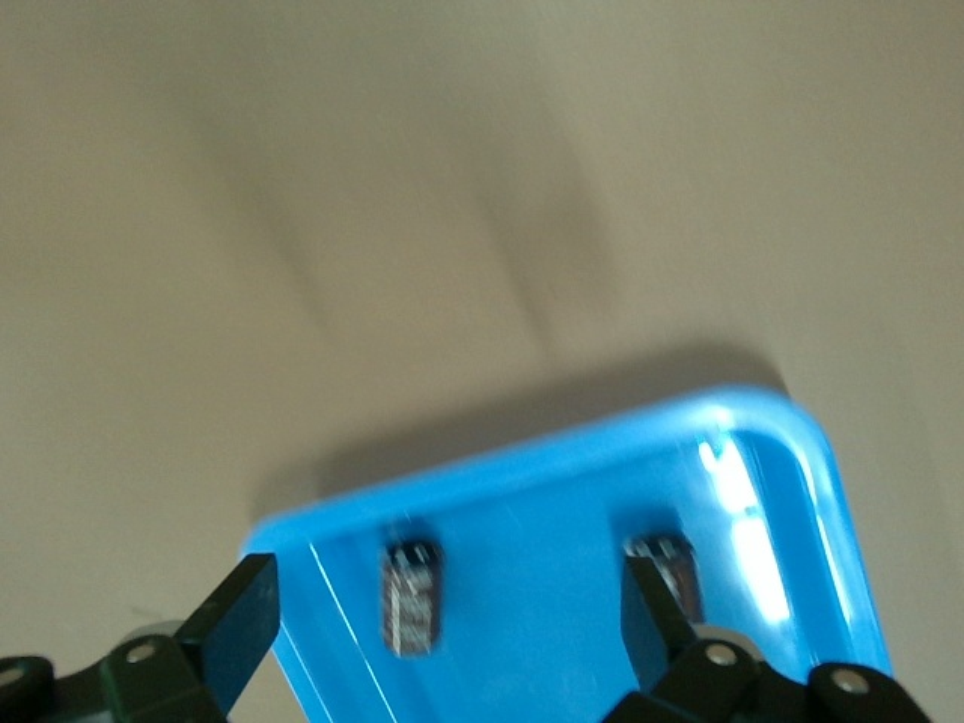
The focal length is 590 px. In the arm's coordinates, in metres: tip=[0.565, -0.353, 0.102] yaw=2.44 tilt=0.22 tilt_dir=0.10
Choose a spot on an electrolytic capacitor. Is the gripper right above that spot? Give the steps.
Electrolytic capacitor: at (410, 564)
Spot straight below the gripper: (489, 478)
Offset right in the image ≈ -0.039 m
Offset up in the image ≈ -0.049 m
Image right, in the arm's axes = (cos(yaw), sin(yaw)) = (cos(2.44), sin(2.44)) = (-0.764, 0.645)
Image up, in the arm's axes = (-sin(yaw), cos(yaw)) = (-0.645, -0.764)
Move = offset right · image right + offset up · image up = -0.039 · (-0.764, 0.645) + (-0.049) · (-0.645, -0.764) = (0.061, 0.012) m
Goal = tip + move = (0.565, -0.353) + (0.061, 0.012) = (0.626, -0.341) m
Length of the move = √(0.061² + 0.012²) = 0.062 m
Lined up (within 0.02 m)? 0.062 ≥ 0.02, so no
